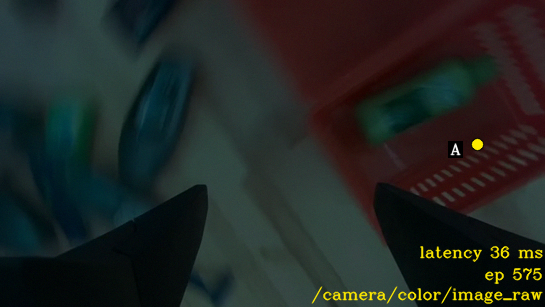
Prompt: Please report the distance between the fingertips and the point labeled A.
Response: 196 millimetres

